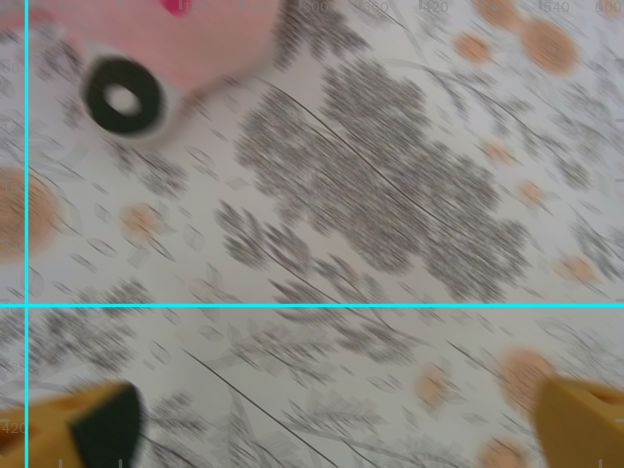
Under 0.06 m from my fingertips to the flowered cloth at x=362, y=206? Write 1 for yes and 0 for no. 0
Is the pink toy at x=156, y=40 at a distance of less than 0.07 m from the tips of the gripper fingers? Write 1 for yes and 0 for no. 0
